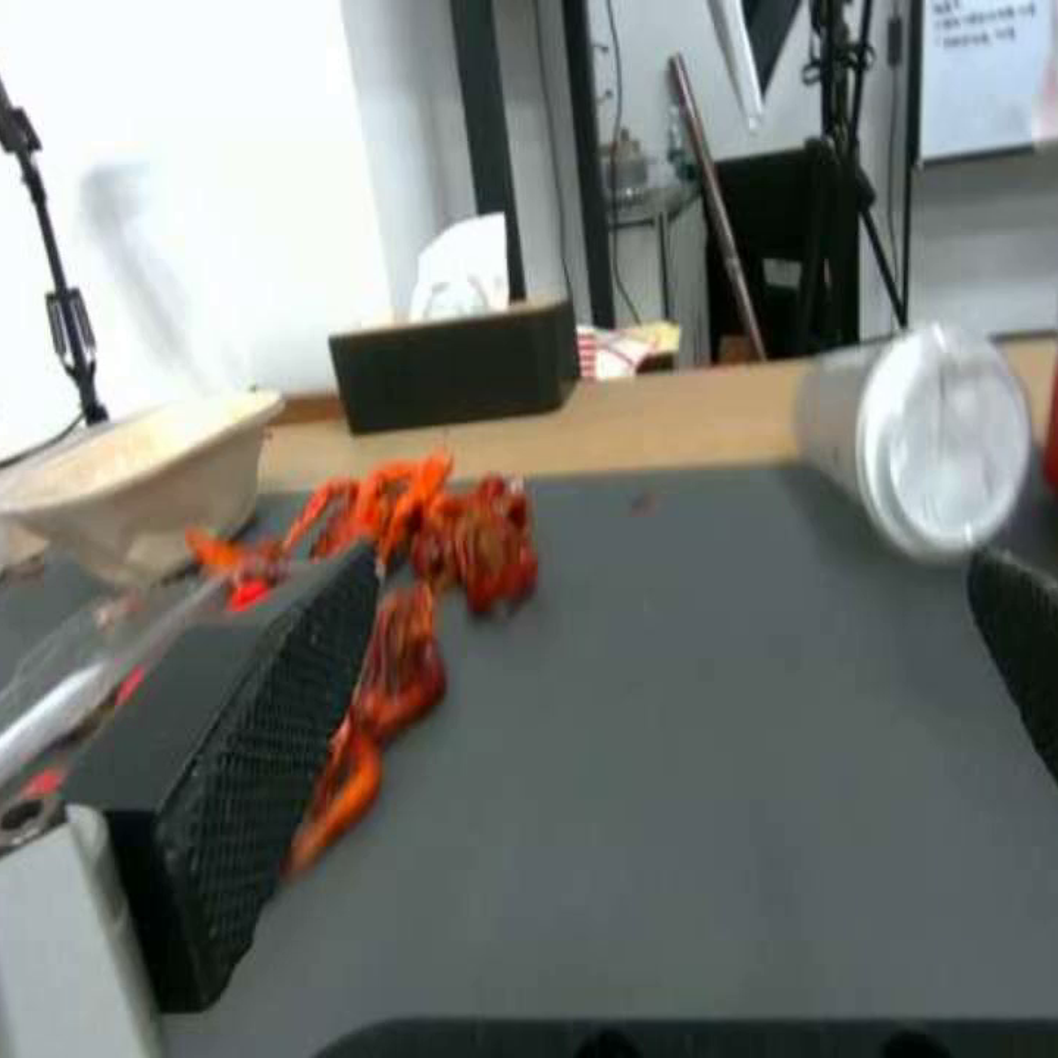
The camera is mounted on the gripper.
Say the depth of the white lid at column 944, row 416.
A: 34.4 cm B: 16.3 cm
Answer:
A
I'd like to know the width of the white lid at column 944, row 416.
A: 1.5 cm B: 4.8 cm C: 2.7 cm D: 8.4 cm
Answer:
D
